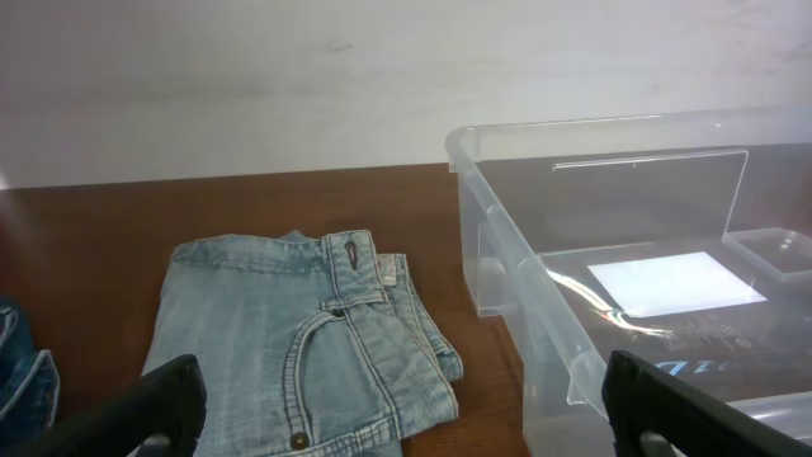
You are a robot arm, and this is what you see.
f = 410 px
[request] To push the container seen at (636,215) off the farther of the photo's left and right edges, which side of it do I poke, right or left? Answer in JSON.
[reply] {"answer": "right"}
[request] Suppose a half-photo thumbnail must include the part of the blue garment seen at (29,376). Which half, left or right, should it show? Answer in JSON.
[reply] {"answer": "left"}
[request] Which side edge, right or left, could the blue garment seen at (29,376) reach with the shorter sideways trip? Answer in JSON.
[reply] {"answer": "left"}
